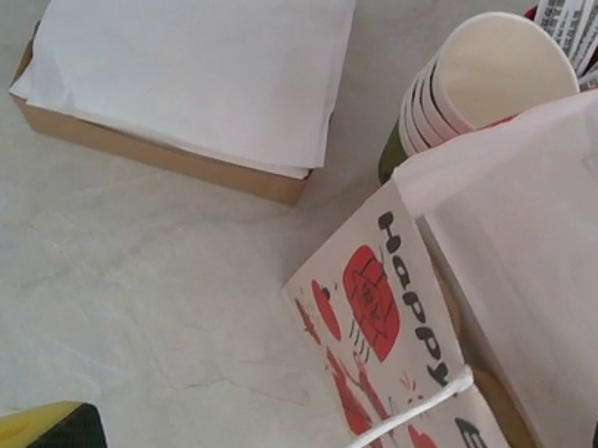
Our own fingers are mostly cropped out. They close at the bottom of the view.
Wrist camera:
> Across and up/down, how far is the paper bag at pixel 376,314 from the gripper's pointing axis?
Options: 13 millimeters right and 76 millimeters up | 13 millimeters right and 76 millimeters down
13 millimeters right and 76 millimeters down
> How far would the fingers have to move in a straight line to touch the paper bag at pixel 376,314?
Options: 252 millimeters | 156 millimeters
156 millimeters
